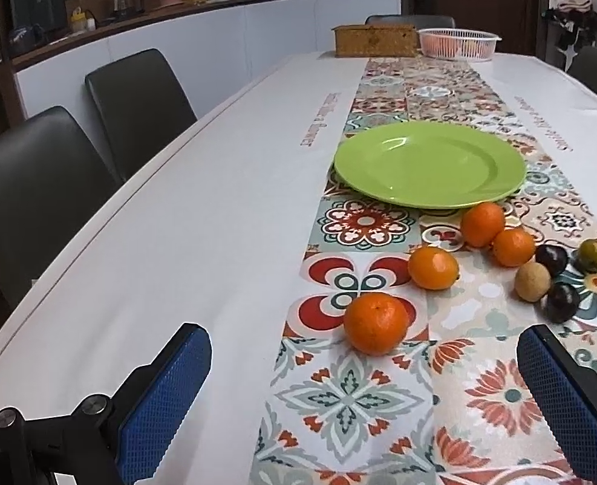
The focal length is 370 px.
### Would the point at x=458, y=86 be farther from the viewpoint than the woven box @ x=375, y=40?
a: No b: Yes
a: No

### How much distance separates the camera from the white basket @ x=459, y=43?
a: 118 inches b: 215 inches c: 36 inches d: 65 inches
c: 36 inches

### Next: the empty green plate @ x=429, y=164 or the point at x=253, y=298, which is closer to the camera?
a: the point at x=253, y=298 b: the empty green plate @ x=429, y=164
a: the point at x=253, y=298

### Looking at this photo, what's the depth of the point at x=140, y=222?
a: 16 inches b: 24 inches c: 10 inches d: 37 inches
a: 16 inches

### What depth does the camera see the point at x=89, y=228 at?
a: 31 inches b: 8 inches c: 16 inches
c: 16 inches

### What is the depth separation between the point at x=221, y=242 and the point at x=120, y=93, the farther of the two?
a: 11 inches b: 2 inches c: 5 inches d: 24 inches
d: 24 inches

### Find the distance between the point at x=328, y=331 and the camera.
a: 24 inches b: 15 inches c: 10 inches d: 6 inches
c: 10 inches

